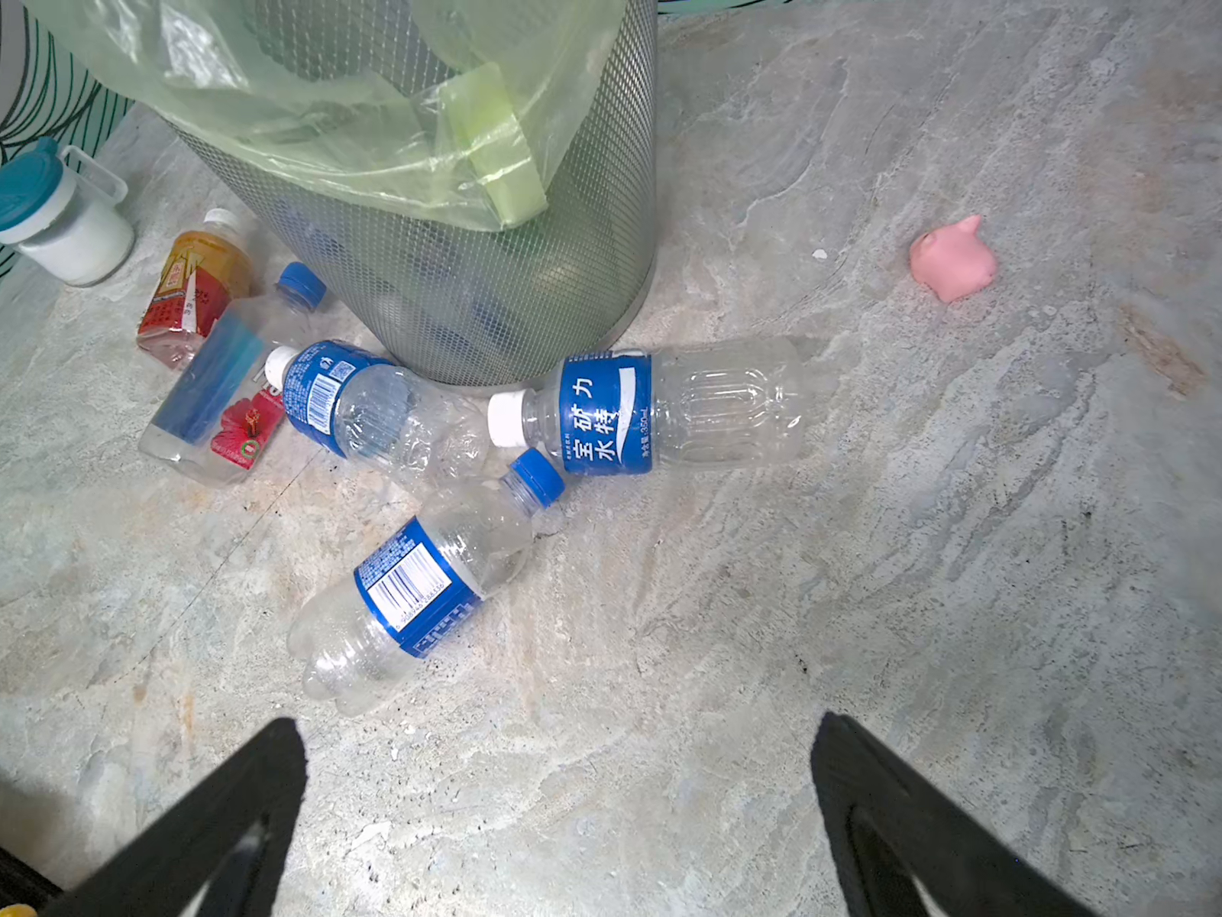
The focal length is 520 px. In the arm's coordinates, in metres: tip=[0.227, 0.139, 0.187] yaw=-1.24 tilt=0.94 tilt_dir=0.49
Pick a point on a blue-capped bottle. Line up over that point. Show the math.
Blue-capped bottle: pixel (370, 625)
Spot straight below the gripper: (633, 728)
Error right in the image ≈ -0.117 m
Error up in the image ≈ 0.042 m
Image right, in the arm's axes = (cos(yaw), sin(yaw)) = (cos(-1.24), sin(-1.24)) = (0.325, -0.946)
Image up, in the arm's axes = (-sin(yaw), cos(yaw)) = (0.946, 0.325)
Move = error right · image right + error up · image up = -0.117 · (0.325, -0.946) + 0.042 · (0.946, 0.325) = (0.002, 0.124) m
Goal = tip + move = (0.227, 0.139) + (0.002, 0.124) = (0.229, 0.263) m
Distance to move = √(0.002² + 0.124²) = 0.124 m
Lined up before the move (within 0.02 m)? 0.124 ≥ 0.02, so no
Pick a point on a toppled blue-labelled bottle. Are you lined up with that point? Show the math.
Toppled blue-labelled bottle: pixel (379, 415)
Spot straight below the gripper: (633, 728)
Error right in the image ≈ -0.127 m
Error up in the image ≈ 0.150 m
Image right, in the arm's axes = (cos(yaw), sin(yaw)) = (cos(-1.24), sin(-1.24)) = (0.325, -0.946)
Image up, in the arm's axes = (-sin(yaw), cos(yaw)) = (0.946, 0.325)
Move = error right · image right + error up · image up = -0.127 · (0.325, -0.946) + 0.150 · (0.946, 0.325) = (0.101, 0.169) m
Goal = tip + move = (0.227, 0.139) + (0.101, 0.169) = (0.328, 0.308) m
Distance to move = √(0.101² + 0.169²) = 0.197 m
Lined up (within 0.02 m)? 0.197 ≥ 0.02, so no
